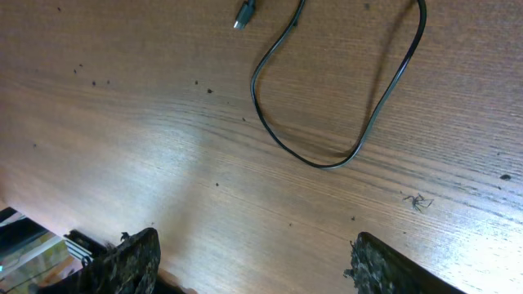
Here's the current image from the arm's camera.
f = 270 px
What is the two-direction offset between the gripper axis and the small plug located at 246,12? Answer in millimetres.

left 11 millimetres; up 81 millimetres

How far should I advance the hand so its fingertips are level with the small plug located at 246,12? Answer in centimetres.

16.6 centimetres

